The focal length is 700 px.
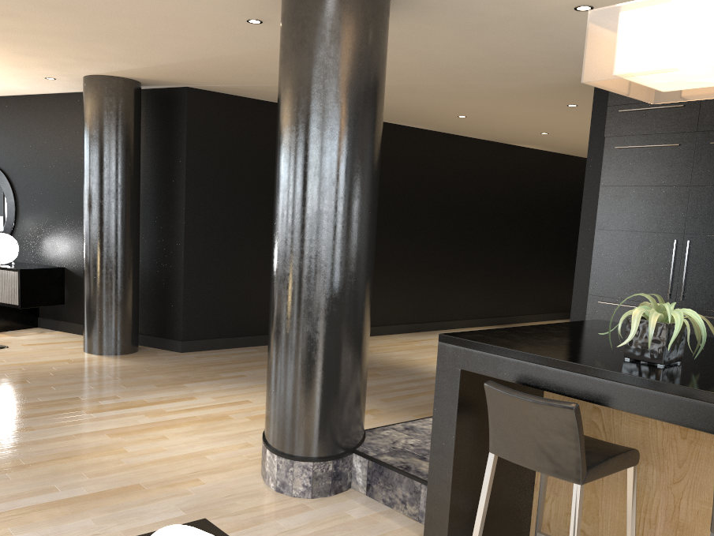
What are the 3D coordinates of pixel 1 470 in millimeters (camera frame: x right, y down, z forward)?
(-1999, 1134, 3796)

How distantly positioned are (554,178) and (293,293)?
8.69 m

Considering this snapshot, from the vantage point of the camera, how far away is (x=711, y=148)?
503 cm

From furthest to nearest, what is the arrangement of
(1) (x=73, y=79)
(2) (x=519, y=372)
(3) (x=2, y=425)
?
(1) (x=73, y=79) > (3) (x=2, y=425) > (2) (x=519, y=372)

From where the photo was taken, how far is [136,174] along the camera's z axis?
278 inches

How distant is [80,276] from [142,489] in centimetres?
489

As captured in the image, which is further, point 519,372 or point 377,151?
point 377,151

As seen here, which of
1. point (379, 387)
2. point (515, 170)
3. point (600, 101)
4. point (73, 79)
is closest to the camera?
point (600, 101)

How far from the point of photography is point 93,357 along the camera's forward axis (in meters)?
6.82

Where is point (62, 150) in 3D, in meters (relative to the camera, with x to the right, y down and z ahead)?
(-3.36, -1.34, 8.01)

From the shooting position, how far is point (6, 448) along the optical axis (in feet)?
13.6

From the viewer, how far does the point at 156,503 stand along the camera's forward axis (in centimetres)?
348

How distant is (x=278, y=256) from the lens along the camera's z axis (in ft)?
12.2

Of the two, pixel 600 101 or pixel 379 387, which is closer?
pixel 600 101

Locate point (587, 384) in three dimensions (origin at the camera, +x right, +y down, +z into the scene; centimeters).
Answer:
(76, 38, 228)

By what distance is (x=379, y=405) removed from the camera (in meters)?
5.67

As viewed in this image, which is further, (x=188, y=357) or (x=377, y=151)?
(x=188, y=357)

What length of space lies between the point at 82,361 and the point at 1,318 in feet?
6.33

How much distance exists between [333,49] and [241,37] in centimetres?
181

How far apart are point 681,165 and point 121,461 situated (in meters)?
4.35

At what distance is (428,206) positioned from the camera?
9.60 m

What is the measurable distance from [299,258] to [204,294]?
4095 millimetres

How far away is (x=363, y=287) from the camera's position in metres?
3.80
